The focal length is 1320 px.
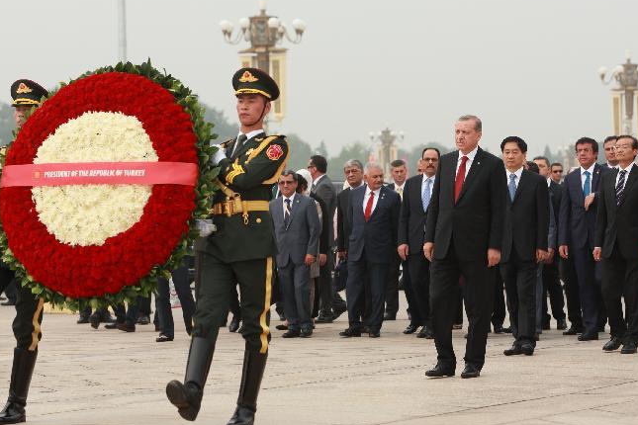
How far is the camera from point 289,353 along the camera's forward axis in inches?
503

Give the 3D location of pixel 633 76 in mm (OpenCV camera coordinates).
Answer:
(10862, -4696, 45682)

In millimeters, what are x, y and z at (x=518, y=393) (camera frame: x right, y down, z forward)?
(1369, 1244, 9058)

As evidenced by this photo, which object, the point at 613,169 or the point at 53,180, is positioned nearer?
the point at 53,180

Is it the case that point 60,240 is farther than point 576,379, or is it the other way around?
point 576,379

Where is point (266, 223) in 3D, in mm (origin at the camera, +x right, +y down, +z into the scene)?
(-307, 67, 7730)

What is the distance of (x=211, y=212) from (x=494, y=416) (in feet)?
6.84

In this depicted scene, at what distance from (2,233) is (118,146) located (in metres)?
0.95

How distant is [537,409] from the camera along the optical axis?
26.8 ft

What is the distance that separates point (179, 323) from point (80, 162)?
9859 millimetres

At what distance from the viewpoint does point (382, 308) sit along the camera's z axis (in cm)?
1485

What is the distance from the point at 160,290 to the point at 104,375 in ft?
11.5

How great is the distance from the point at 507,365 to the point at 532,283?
181 cm

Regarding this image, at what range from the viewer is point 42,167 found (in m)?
7.82

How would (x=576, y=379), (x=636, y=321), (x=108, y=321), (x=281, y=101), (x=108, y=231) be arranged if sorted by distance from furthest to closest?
1. (x=281, y=101)
2. (x=108, y=321)
3. (x=636, y=321)
4. (x=576, y=379)
5. (x=108, y=231)

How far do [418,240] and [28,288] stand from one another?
753cm

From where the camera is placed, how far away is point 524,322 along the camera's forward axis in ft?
40.2

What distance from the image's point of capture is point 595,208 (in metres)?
14.1

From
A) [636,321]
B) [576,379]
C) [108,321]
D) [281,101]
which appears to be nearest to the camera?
[576,379]

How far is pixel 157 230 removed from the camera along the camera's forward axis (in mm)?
7456

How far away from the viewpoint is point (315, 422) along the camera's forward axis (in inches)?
304

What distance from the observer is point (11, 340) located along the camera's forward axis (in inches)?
577
